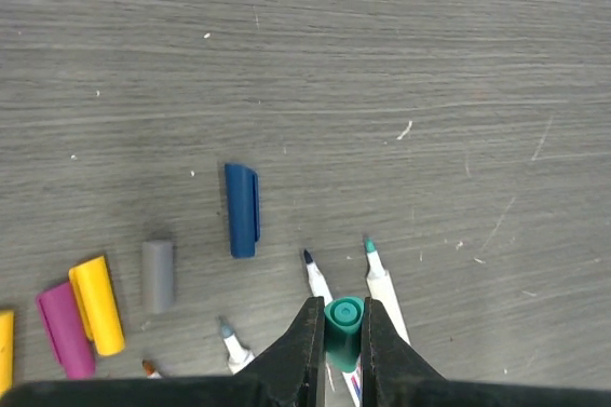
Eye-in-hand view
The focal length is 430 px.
The depth of the yellow cap at (90, 280) is 6.7 in.
Judging from the image, the yellow cap at (90, 280) is about 1.6 in long.
The yellow cap at (90, 280) measures 0.6 in across.
